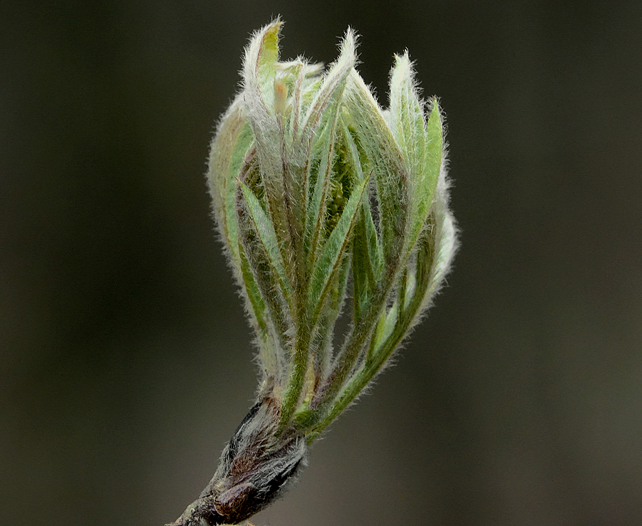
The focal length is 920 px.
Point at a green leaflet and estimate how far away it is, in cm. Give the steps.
Pixel: (380, 165)
Edges: (354, 72), (396, 263)
Size in pixels = sqrt((396 - 354)^2 + (263 - 72)^2) = 196 px
Actual size ≈ 1.5 cm
Depth = focal length * actual size / size in pixels = 920 * 1.5 / 196 = 7.0 cm
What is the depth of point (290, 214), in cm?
6.9
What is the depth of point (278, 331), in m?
0.073
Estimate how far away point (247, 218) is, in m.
0.070
